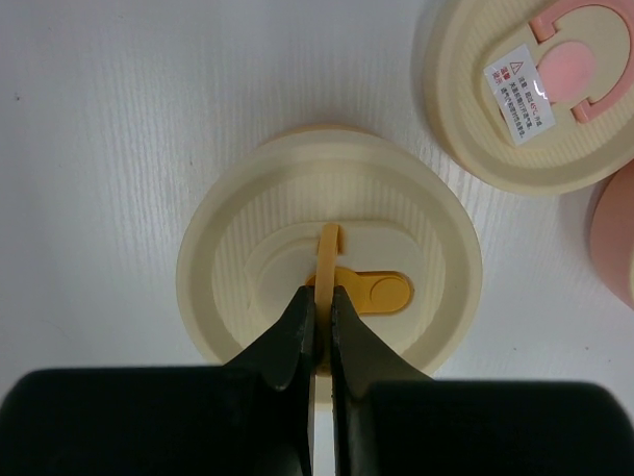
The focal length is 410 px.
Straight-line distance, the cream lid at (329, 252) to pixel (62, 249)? 17.7 cm
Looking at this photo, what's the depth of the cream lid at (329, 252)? 13.4 cm
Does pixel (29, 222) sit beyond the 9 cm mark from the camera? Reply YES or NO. YES
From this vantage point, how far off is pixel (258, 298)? 14.9 cm
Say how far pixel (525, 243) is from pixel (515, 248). 0.6 cm
